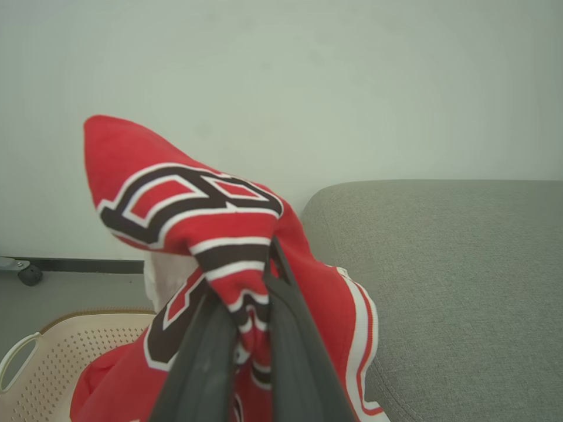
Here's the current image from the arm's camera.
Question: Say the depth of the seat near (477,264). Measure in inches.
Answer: Approximately 13.3 inches

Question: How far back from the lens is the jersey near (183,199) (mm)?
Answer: Approximately 81 millimeters

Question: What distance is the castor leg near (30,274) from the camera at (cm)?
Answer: Approximately 73.9 centimeters

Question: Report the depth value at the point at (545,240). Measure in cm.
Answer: Approximately 37.0 centimeters

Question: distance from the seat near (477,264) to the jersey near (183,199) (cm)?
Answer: Approximately 37.2 centimeters

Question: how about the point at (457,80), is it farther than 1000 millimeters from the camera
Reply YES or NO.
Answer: NO

